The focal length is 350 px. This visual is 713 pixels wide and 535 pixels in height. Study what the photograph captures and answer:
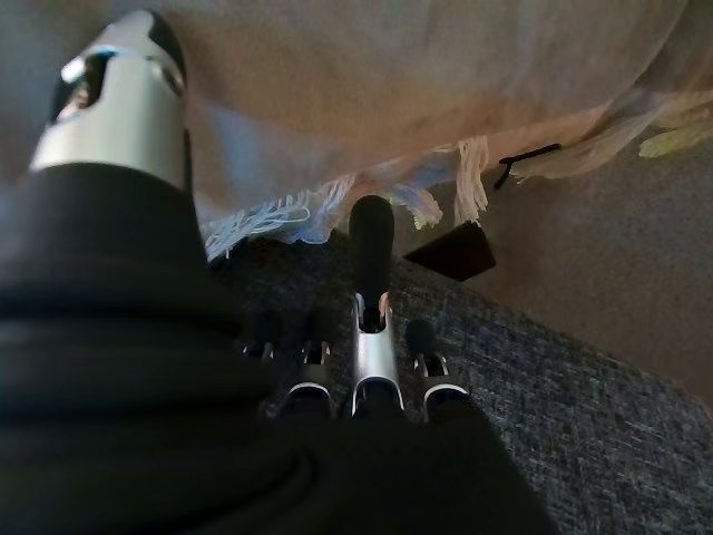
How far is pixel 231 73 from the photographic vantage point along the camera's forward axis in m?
0.095

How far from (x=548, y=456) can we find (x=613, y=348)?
17.32 inches

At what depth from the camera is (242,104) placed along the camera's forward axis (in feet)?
0.330

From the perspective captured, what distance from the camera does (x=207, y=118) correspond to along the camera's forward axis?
10.1cm

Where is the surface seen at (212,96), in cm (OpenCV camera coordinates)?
(-3.3, -4.0, 9.7)

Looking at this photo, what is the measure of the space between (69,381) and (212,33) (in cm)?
8.4

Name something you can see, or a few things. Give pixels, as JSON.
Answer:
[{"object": "sofa fabric", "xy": [534, 367]}, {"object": "cushion", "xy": [390, 77]}]

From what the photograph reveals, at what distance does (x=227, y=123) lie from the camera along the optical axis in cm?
10.3

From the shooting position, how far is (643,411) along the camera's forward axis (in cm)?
15.9

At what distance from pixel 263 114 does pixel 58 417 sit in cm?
8.8

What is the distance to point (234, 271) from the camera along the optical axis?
0.160m

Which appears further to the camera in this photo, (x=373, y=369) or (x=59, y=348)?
(x=373, y=369)

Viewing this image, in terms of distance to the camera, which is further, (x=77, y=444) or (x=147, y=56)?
(x=147, y=56)

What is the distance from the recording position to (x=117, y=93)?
61mm

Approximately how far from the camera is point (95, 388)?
4.0cm

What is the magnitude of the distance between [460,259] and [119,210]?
40.1cm

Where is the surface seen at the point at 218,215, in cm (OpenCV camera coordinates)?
(-4.0, -0.9, 12.2)

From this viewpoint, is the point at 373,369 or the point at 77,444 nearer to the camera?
the point at 77,444
